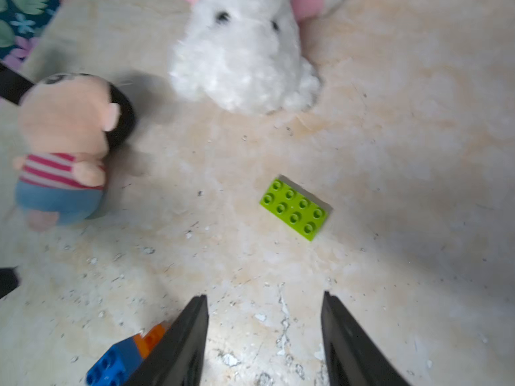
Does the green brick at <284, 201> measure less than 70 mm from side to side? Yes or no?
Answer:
Yes.
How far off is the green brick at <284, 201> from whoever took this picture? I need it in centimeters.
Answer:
Around 22.2 cm.
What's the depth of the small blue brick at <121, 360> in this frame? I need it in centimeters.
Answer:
Around 17.6 cm.
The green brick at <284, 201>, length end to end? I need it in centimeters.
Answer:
Around 6.0 cm.
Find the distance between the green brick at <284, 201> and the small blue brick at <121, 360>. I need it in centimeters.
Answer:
Around 18.0 cm.
